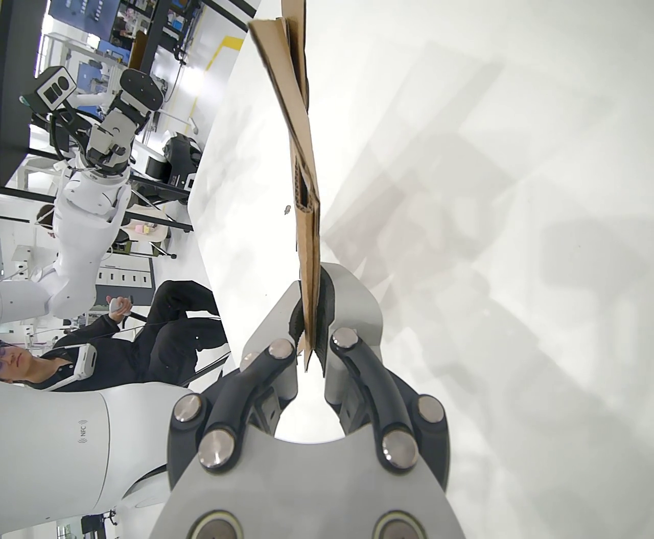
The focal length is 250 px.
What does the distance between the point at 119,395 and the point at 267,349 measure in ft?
1.85

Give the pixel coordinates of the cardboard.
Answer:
(303,203)

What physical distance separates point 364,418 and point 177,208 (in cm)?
298.8

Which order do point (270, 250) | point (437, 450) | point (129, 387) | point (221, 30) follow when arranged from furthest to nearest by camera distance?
1. point (221, 30)
2. point (129, 387)
3. point (270, 250)
4. point (437, 450)

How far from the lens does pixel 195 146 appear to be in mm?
2283

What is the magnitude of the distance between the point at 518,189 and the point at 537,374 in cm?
10.7

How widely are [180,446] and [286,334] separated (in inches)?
1.67

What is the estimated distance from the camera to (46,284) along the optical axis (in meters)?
0.47

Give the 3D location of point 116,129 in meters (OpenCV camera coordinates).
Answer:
(-0.298, -0.219, 0.356)

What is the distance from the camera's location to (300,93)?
66 mm

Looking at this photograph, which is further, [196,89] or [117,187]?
[196,89]

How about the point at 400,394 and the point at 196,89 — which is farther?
the point at 196,89

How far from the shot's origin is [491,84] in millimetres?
154

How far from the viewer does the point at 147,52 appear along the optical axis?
0.67 m

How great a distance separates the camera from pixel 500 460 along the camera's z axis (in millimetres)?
138

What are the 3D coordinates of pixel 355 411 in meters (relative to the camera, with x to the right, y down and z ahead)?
(0.012, 0.042, 0.075)

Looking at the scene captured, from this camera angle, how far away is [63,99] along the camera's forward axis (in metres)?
0.33

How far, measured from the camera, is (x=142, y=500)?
1.480 ft
